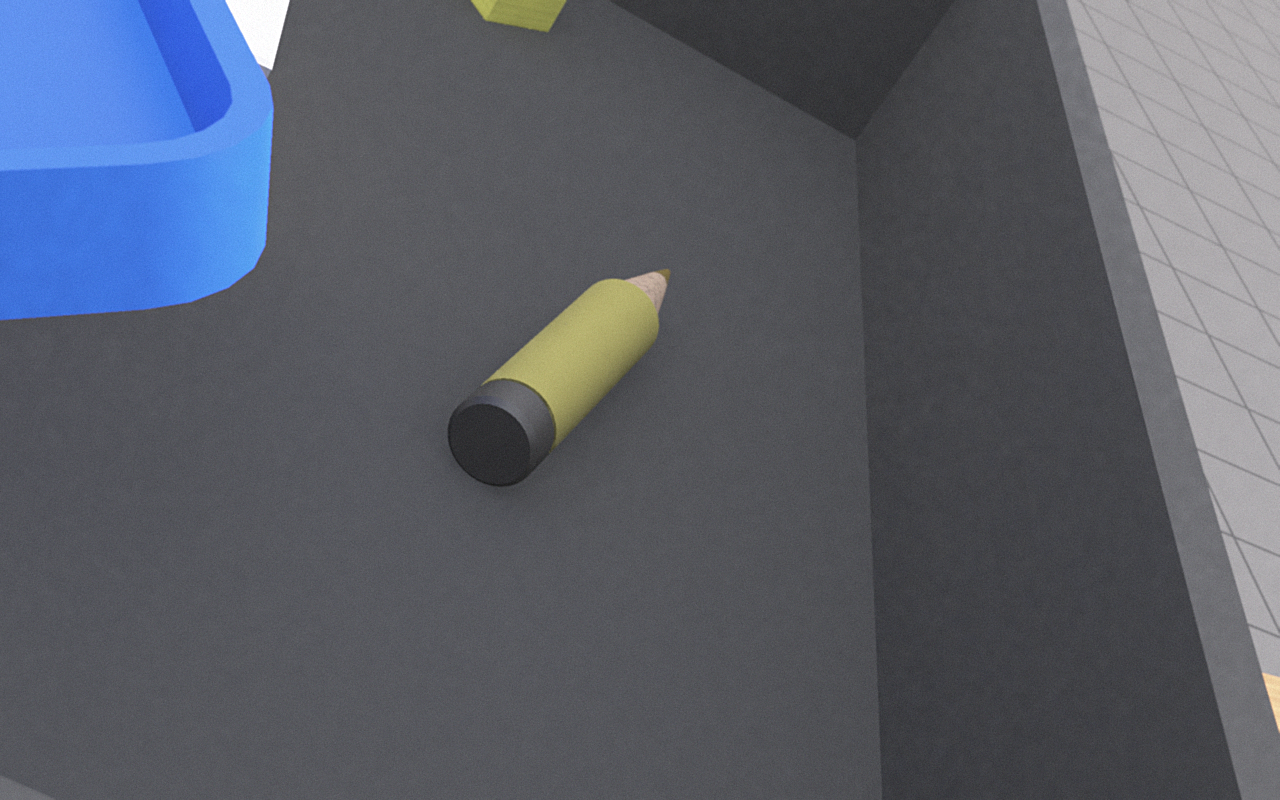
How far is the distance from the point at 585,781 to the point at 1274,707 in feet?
0.500

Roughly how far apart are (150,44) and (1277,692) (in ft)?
0.784

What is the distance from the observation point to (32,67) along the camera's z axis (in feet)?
0.846

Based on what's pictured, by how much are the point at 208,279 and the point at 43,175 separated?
24mm

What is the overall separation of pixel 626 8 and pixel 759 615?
22.1 centimetres

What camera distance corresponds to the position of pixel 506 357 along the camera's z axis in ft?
1.172

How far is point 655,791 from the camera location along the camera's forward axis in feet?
0.953

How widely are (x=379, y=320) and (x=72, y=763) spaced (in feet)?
0.402

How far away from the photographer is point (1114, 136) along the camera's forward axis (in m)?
0.657

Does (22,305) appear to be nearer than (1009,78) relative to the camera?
Yes

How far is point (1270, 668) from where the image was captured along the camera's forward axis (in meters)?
0.429

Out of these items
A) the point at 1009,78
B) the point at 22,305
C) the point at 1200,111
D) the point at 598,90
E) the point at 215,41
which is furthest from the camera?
the point at 1200,111

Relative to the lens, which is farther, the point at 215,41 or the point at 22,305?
the point at 215,41

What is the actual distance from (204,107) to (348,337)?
3.78 inches

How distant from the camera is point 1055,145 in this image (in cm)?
38.7

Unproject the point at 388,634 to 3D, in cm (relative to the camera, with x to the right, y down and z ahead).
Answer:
(-3.6, 3.4, 28.6)

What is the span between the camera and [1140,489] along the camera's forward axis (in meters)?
0.288

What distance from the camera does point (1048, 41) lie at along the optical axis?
1.382 feet

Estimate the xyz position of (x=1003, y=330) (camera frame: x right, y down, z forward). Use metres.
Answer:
(0.067, -0.013, 0.366)

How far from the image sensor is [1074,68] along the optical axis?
1.366ft

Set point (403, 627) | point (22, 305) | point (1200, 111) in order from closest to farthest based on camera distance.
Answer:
1. point (22, 305)
2. point (403, 627)
3. point (1200, 111)

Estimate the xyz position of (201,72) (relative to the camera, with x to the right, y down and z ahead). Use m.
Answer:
(-0.054, -0.040, 0.243)
